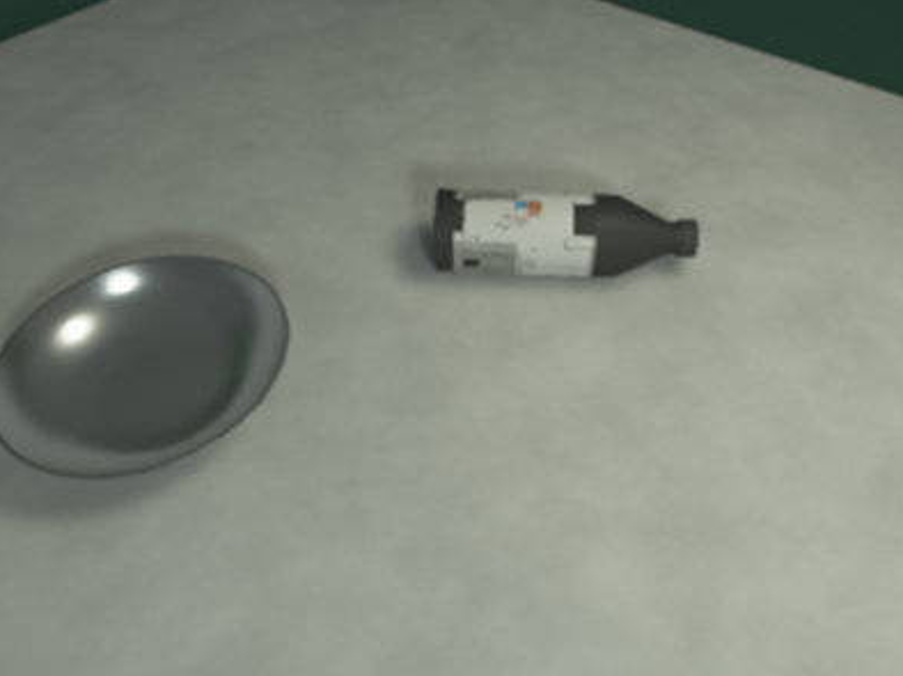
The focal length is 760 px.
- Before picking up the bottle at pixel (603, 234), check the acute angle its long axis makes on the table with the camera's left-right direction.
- 4°
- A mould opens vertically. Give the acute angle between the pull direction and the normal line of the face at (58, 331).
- 50°
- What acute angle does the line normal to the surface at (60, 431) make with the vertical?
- 34°
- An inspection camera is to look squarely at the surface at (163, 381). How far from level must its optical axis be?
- 90°
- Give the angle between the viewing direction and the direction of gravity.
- 41°
